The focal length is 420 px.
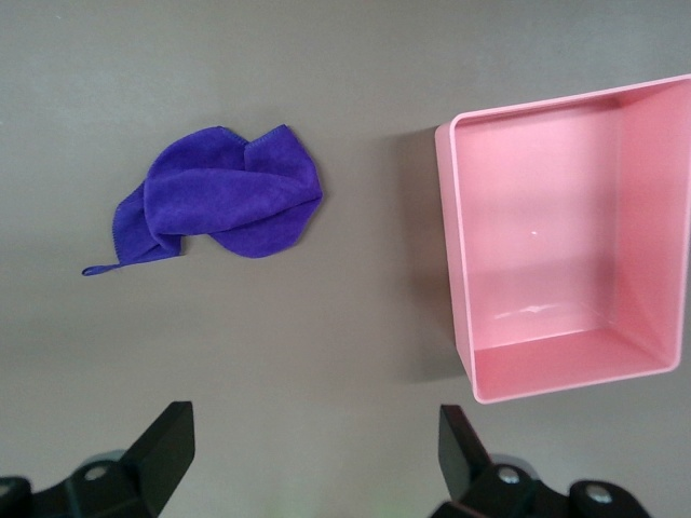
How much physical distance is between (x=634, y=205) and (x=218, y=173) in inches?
19.33

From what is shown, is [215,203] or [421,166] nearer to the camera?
[215,203]

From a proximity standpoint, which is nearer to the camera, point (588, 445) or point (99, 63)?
point (99, 63)

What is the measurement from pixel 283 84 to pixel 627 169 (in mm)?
419

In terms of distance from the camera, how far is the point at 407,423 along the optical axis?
1.978ft

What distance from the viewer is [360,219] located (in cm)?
51.4

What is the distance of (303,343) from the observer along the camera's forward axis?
558 mm

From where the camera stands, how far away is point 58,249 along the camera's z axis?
1.663ft

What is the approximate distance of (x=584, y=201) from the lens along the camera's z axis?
0.519 metres

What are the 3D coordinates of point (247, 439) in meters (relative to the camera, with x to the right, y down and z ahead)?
(-0.144, 0.258, 0.598)

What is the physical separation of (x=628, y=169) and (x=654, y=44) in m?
0.139

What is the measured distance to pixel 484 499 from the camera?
94 millimetres

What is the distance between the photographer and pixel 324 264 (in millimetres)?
528

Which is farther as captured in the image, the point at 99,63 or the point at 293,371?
the point at 293,371

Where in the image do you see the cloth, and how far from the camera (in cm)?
(220, 200), 46.2 cm

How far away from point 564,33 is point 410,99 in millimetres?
185

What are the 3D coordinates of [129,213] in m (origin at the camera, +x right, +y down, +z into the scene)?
(-0.252, -0.055, 0.477)

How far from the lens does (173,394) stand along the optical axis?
571mm
